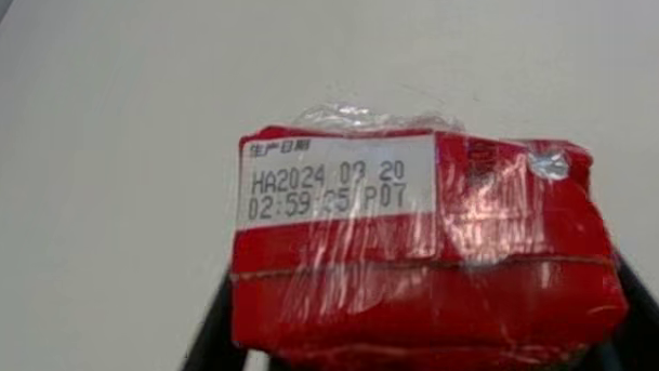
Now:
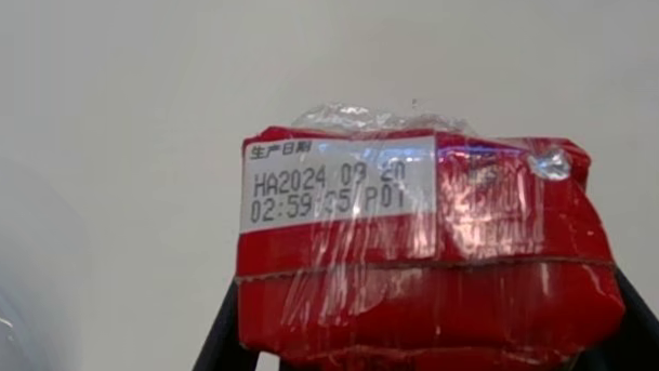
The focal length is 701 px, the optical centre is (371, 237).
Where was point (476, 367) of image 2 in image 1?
on the gripper
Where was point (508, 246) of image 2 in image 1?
moved
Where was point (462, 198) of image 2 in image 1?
moved
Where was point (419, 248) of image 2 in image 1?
moved
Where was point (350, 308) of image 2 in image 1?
moved
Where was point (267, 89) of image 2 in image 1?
out of view
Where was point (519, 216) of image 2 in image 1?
moved
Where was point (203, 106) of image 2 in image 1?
out of view
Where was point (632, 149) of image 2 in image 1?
out of view
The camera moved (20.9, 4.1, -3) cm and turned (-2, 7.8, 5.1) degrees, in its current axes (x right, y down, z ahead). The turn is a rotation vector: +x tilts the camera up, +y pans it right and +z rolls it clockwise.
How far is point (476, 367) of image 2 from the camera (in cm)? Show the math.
Same point in image 1: it moves with the camera, so can't triangulate
Estimated depth ~ 8.0 cm
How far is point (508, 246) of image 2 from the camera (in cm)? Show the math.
Same point in image 1: it moved, so can't triangulate
Estimated depth ~ 8.1 cm
